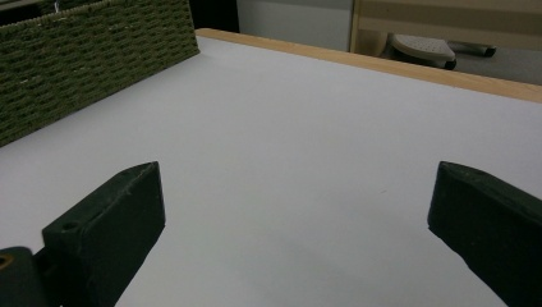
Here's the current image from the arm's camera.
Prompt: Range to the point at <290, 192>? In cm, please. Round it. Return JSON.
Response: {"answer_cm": 24}

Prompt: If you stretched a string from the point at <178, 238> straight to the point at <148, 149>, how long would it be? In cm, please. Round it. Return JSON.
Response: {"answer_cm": 13}

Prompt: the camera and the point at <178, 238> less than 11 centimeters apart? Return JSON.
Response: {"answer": false}

